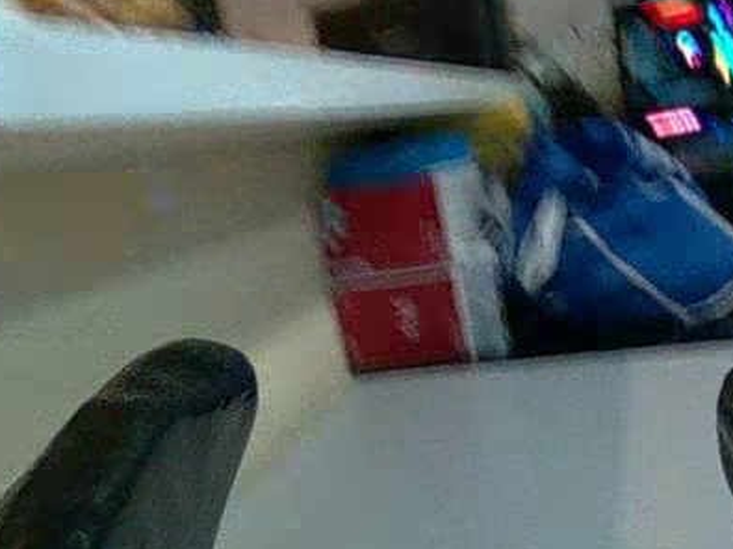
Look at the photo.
Would a 600 millimeters slot accommodate the blue bag widthwise? Answer in JSON.
Answer: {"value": true}
